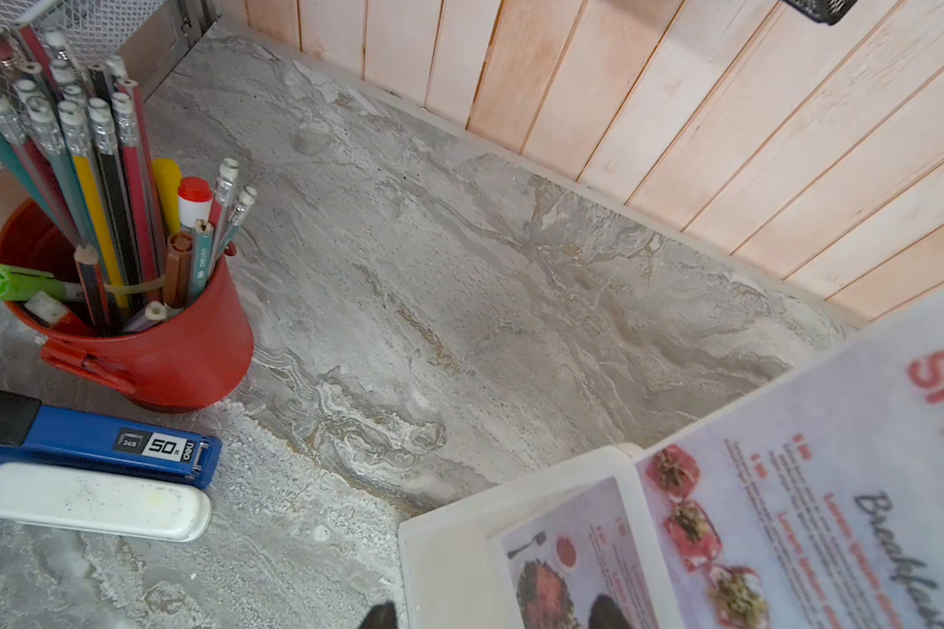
[request] If the robot shifts sideways to the camera's left, does it go away from or toward the red pencil cup located at (165, 354)?
[reply] toward
[request] If the camera rolled a half turn around its lens axis, which side of the image would the blue stapler located at (56, 438) be on, right or left?
[reply] right
[request] If the photo were rotated 360 degrees, which side would the white case located at (92, 501) end up on, right or left?
[reply] left
